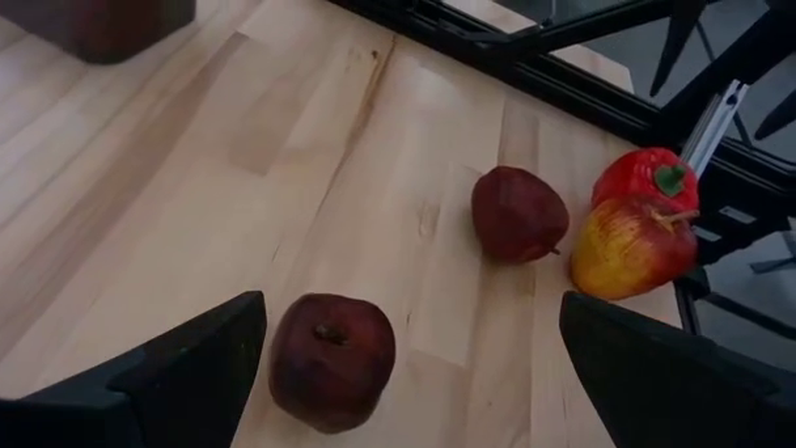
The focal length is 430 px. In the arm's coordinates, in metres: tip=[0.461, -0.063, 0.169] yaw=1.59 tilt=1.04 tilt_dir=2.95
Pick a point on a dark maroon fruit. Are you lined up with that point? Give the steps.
Dark maroon fruit: at (331, 377)
Where the gripper would land if lowered straight down: (325, 419)
Gap right in the picture ≈ -0.002 m
Gap up in the picture ≈ 0.014 m
Picture right, in the arm's axes = (cos(yaw), sin(yaw)) = (cos(1.59), sin(1.59)) = (-0.019, 1.000)
Picture up, in the arm's axes = (-sin(yaw), cos(yaw)) = (-1.000, -0.019)
Move = gap right × picture right + gap up × picture up = -0.002 × (-0.019, 1.000) + 0.014 × (-1.000, -0.019) = (-0.014, -0.002) m
Target = tip + move = (0.461, -0.063) + (-0.014, -0.002) = (0.447, -0.065) m
Length of the move = √((-0.014)² + (-0.002)²) = 0.014 m
Lined up (within 0.02 m)? 0.014 < 0.02, so yes
